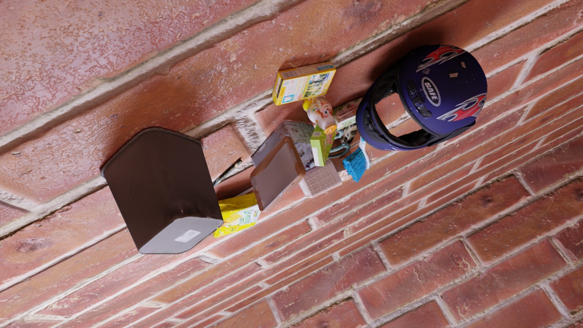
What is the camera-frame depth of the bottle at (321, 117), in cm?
104.2
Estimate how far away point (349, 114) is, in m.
1.147
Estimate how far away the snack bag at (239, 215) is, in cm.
138.0
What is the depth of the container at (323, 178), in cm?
133.3
